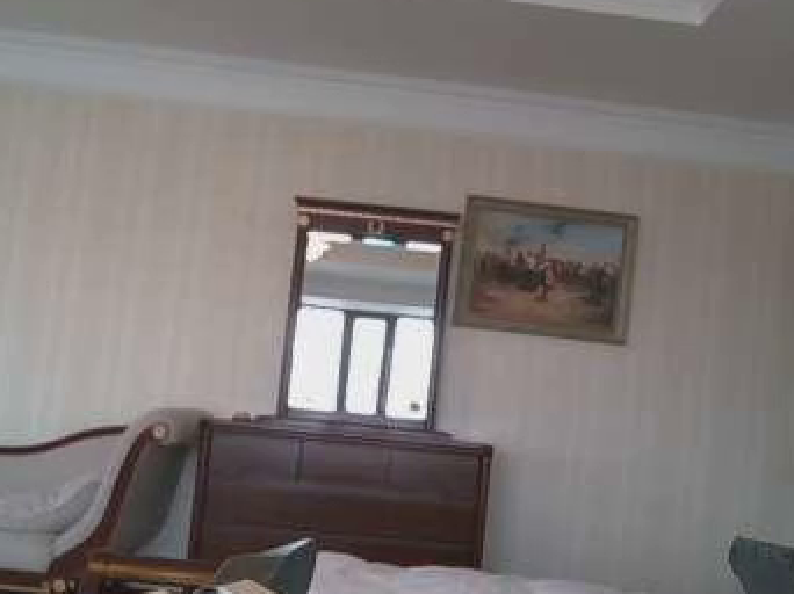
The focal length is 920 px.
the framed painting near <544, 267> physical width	80.2 cm
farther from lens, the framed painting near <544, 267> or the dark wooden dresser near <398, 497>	The framed painting
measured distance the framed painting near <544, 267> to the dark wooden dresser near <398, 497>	129.7 cm
